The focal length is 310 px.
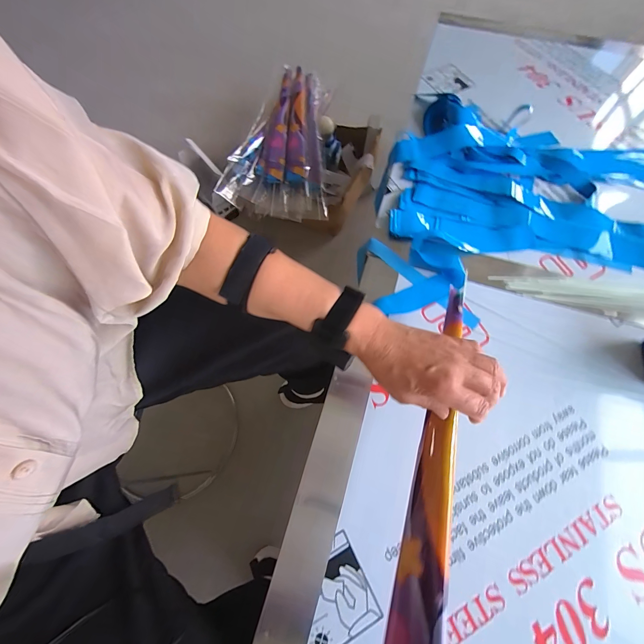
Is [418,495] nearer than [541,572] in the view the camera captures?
Yes

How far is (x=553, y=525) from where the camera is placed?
370 millimetres

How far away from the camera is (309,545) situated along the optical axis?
0.605m

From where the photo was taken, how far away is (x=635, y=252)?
1.675 ft

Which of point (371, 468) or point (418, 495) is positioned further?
point (371, 468)

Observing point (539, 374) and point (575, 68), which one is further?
point (575, 68)

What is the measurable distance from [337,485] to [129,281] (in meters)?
0.603

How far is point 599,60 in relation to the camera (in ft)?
2.459

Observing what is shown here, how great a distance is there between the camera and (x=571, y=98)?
694mm

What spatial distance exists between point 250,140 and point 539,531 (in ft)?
3.710

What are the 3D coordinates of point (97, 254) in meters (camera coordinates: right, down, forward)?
(-0.151, -0.046, 0.207)

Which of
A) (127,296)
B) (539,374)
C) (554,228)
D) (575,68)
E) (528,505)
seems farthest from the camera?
(575,68)

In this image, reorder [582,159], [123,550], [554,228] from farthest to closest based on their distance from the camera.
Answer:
1. [582,159]
2. [554,228]
3. [123,550]

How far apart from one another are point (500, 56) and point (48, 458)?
114.6cm

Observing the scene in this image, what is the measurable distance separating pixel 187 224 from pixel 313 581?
0.642 metres

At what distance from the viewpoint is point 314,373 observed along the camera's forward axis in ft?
1.608

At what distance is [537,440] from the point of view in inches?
16.03

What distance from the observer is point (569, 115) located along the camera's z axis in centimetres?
67.1

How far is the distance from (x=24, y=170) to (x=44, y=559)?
0.366m

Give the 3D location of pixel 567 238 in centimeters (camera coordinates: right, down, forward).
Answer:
(41.7, -14.2, 52.3)

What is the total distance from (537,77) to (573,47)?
0.569ft

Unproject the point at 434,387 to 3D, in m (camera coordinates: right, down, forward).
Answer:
(0.098, 0.057, 0.268)

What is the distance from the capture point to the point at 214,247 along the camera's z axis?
10.89 inches
